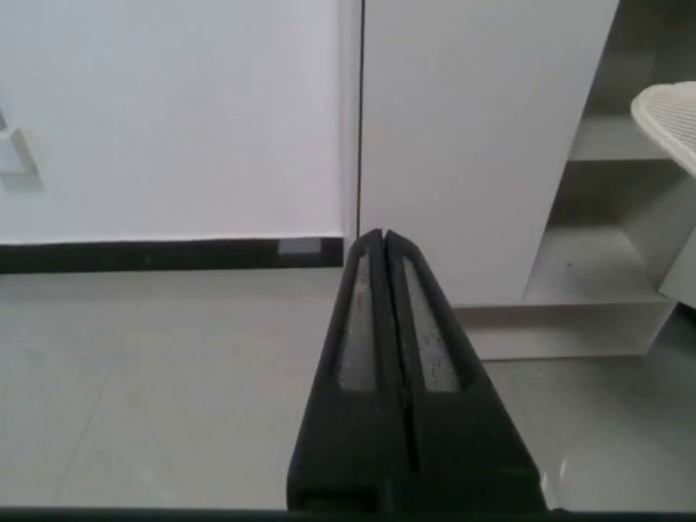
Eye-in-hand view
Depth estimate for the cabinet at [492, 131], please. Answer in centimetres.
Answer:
49 cm, roughly.
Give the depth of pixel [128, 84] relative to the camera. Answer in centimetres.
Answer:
Pixel [128, 84] sits about 67 cm away.
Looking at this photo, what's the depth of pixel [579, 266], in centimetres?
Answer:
Depth: 72 cm.
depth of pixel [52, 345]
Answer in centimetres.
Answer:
I'd say 74 cm.
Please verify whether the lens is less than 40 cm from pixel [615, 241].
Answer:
No.
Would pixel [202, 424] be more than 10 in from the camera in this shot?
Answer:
Yes.
